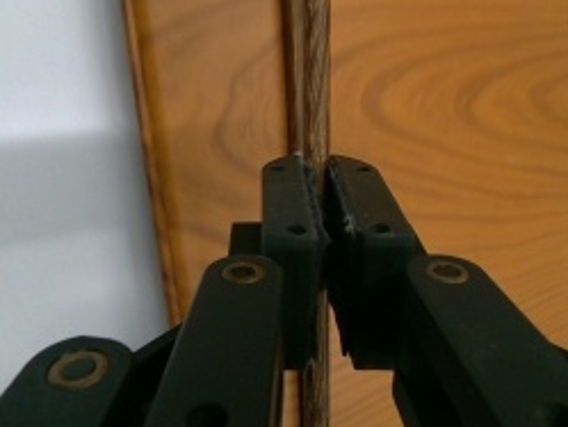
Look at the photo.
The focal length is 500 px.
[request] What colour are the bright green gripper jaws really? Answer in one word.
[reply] Black
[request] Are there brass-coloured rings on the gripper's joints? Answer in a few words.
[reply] Yes, there are
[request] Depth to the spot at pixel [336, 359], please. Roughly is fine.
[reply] 16 centimeters.
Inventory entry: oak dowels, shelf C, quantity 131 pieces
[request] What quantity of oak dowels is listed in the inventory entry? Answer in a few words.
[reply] 131 pieces
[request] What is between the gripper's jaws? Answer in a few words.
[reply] A thin brown stick-like strip
